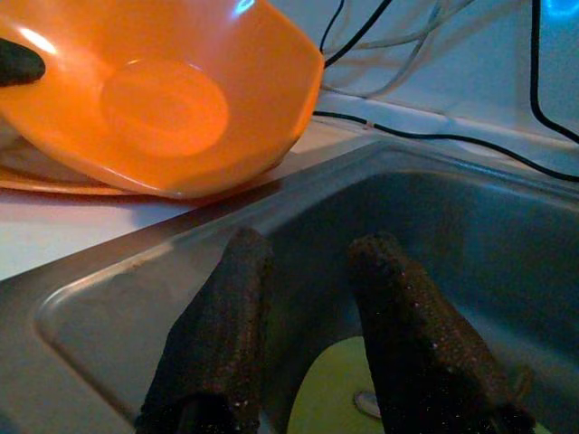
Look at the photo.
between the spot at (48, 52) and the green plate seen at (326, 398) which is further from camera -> It would be the green plate seen at (326, 398).
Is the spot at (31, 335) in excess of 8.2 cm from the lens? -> yes
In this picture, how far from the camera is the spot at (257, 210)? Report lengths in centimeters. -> About 22.1 cm from the camera.
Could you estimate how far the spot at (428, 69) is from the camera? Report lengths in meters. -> Looks like 0.440 m.
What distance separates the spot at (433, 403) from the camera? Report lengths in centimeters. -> 6.1 cm.
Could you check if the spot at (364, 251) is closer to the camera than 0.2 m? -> yes
